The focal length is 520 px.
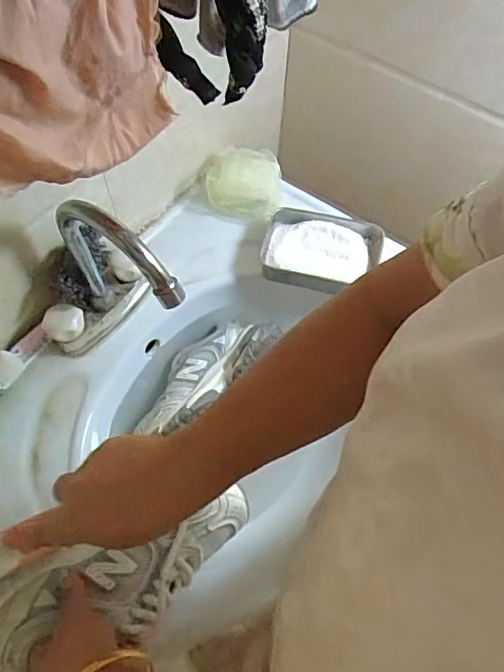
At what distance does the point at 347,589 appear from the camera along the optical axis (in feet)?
0.695

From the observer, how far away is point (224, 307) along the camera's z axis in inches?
27.01

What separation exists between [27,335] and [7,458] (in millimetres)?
132

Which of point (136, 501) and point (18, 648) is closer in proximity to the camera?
point (136, 501)

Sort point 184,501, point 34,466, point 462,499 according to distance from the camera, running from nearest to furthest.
1. point 462,499
2. point 184,501
3. point 34,466

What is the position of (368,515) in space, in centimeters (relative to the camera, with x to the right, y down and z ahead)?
(4.8, 7.2, 22.5)

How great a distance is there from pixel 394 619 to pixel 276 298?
1.700 ft

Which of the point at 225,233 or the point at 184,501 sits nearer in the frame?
the point at 184,501

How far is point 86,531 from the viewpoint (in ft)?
1.266

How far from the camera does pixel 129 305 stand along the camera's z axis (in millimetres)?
629

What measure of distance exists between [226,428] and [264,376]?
0.044 meters

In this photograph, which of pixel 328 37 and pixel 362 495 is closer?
pixel 362 495

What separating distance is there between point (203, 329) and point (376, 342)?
36.5cm

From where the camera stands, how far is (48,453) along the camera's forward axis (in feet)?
1.903

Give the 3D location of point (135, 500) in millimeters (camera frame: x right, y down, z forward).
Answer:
(-79, 109, 377)

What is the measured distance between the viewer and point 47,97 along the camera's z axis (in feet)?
0.971

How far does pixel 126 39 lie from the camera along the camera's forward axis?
12.38 inches

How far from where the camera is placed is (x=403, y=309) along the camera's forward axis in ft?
1.136

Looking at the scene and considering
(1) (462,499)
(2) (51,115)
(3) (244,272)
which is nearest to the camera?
(1) (462,499)

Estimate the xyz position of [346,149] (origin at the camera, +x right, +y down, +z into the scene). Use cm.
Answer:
(15.2, -30.1, 81.0)

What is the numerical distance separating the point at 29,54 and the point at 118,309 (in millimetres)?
374

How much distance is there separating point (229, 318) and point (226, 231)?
11.7 centimetres

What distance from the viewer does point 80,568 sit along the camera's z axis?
44.7 centimetres
